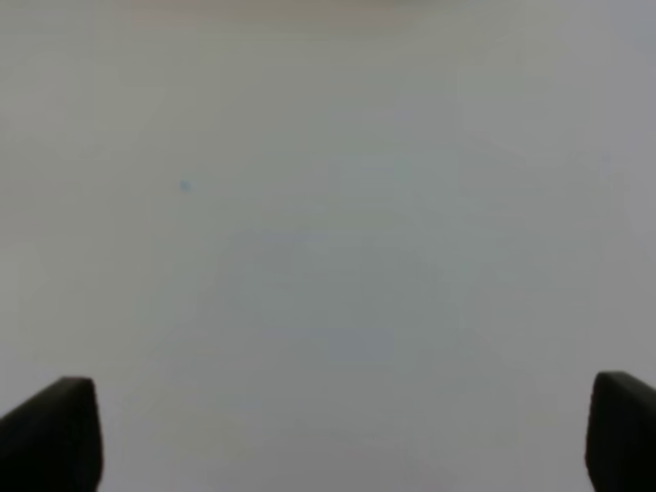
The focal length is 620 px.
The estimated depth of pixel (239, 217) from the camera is 38.5 cm.
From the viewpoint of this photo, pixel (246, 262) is 37.4 cm away.
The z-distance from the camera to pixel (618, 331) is 36.5 cm.
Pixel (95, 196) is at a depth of 38.7 cm.
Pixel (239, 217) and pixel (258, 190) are 2.3 cm apart.
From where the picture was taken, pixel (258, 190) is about 39.3 cm away.
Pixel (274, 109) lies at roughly 41.6 cm from the camera.
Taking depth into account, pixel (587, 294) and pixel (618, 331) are 2.7 cm apart.
